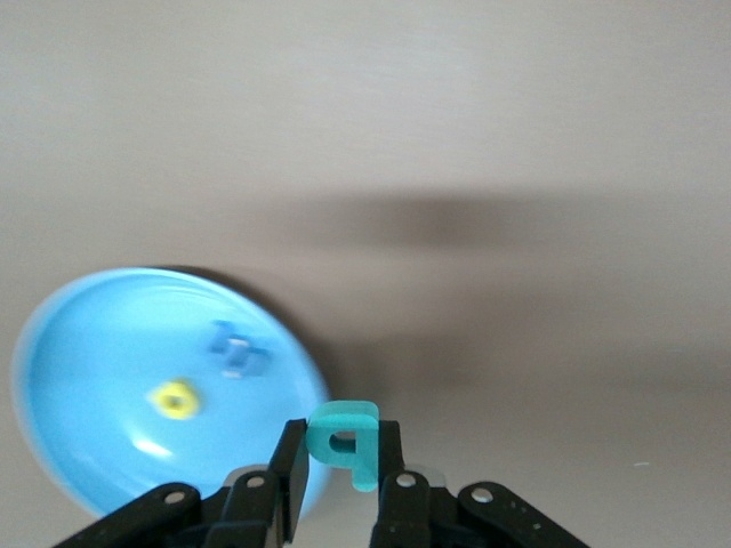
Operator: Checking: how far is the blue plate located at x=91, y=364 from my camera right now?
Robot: roughly 0.283 meters
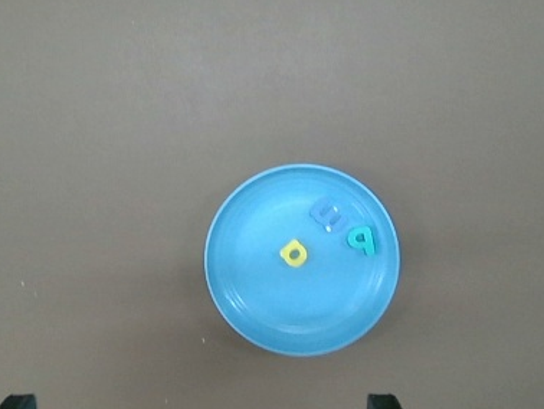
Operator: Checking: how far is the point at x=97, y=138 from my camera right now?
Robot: roughly 0.574 meters
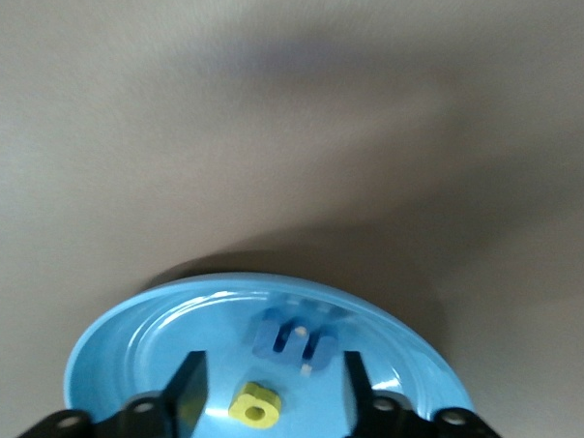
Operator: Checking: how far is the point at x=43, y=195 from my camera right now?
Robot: roughly 0.161 meters
